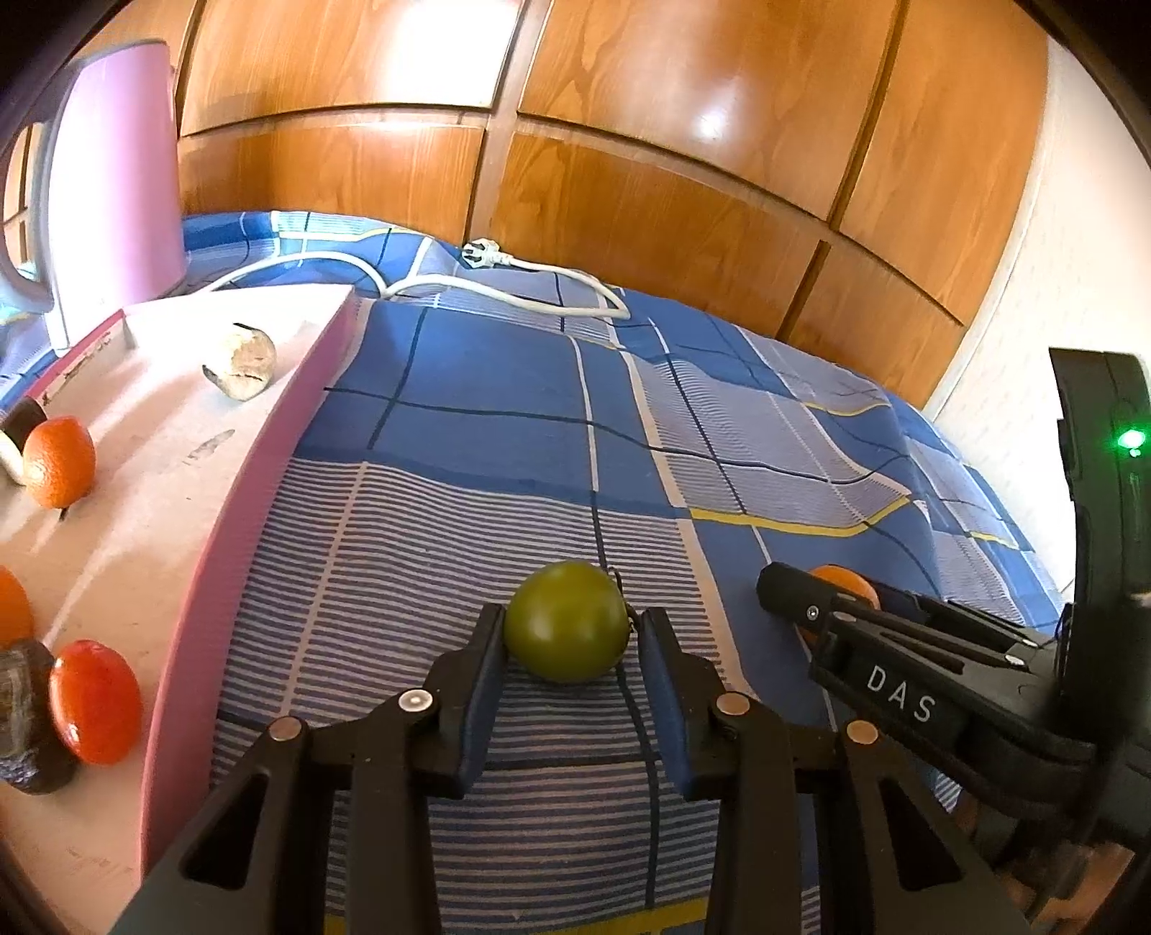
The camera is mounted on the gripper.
### the green fruit seen at (567,621), width
~3.2 cm

